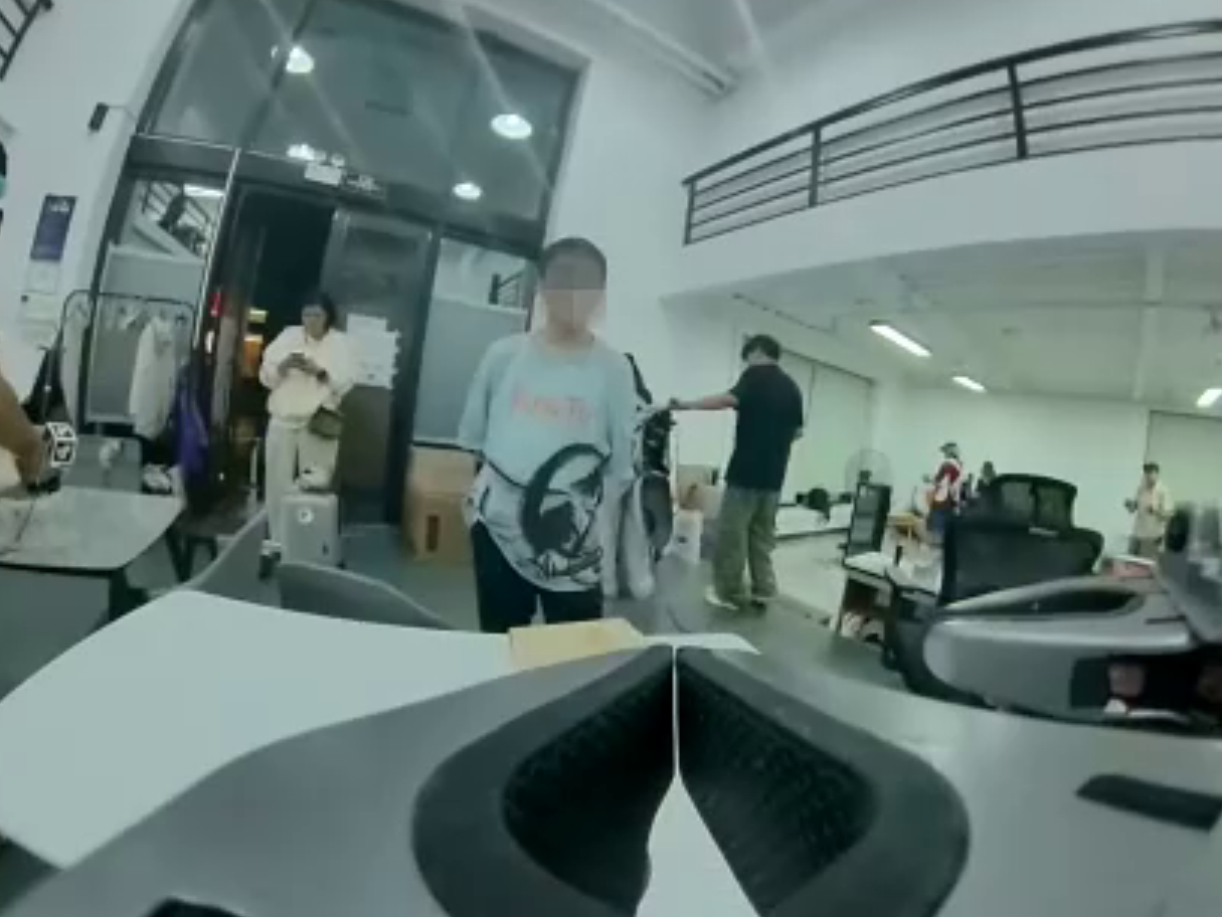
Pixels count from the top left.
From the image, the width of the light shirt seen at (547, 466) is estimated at 41.1 cm.
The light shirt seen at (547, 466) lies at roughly 114.8 cm from the camera.
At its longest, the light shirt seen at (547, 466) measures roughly 61.7 cm.
